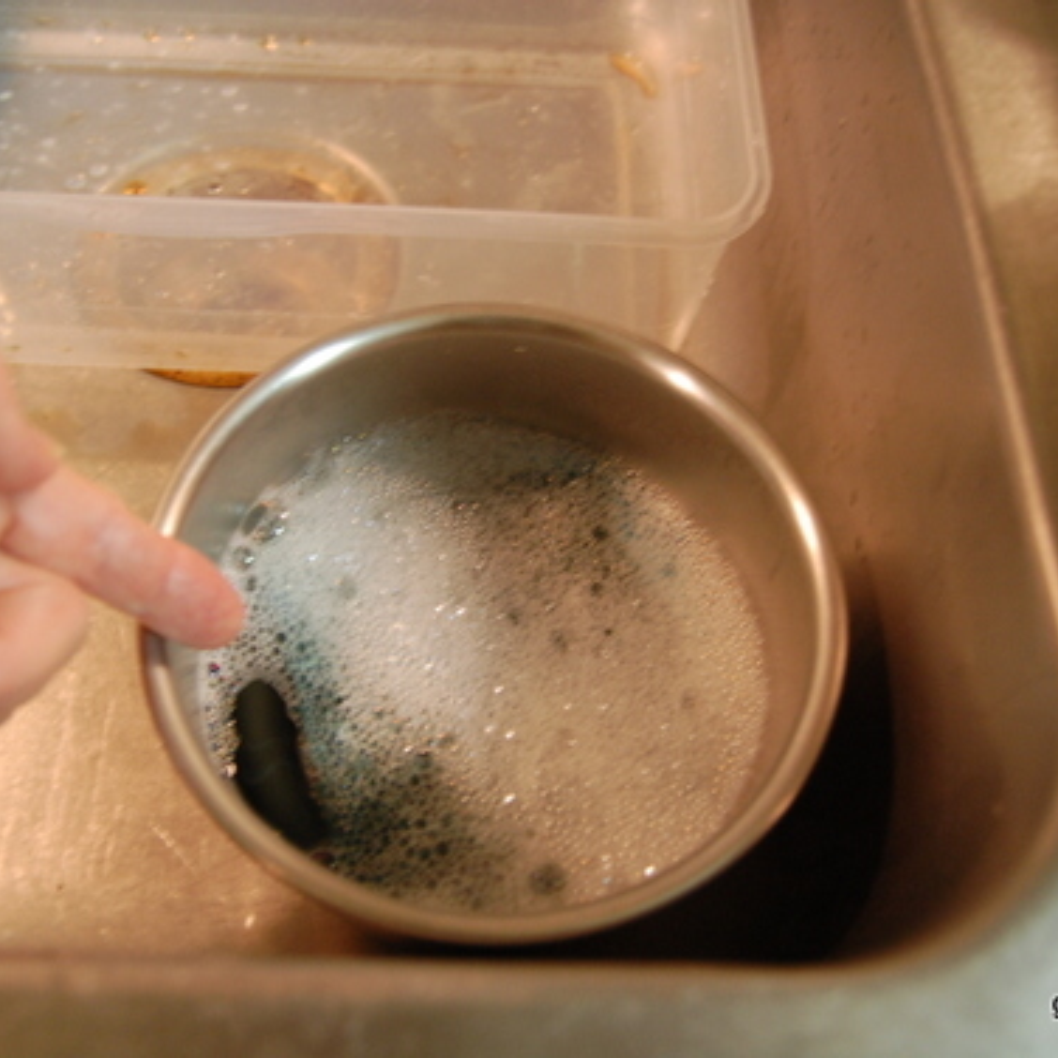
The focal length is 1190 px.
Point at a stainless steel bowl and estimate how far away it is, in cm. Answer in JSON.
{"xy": [589, 415], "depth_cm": 27.1}
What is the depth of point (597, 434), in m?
0.275
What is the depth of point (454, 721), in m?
0.256
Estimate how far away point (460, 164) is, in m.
0.335
